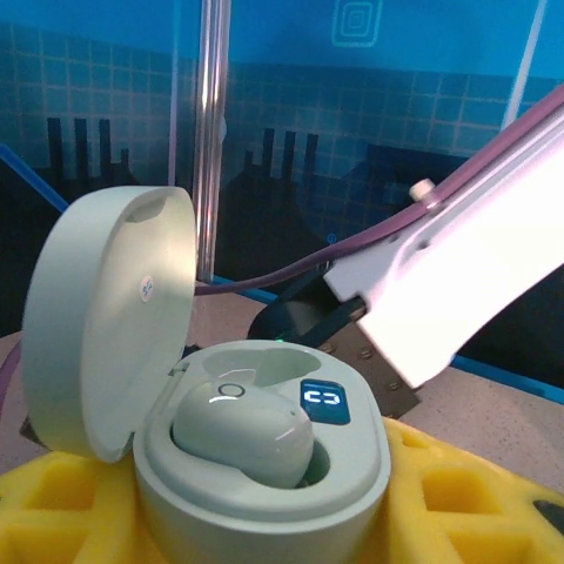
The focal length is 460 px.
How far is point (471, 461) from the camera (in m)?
0.070
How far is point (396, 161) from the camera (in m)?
0.714
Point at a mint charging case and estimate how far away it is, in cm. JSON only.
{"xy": [268, 507], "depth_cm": 5.5}
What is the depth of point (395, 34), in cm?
66.9
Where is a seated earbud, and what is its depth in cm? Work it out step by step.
Position in the image: (246, 434)
Edge pixels: (181, 402), (312, 455)
Apparent size = sqrt((312 - 181)^2 + (455 - 402)^2) = 141 px
Actual size ≈ 2.0 cm
Depth = focal length * actual size / apparent size = 460 * 2.0 / 141 = 6.5 cm
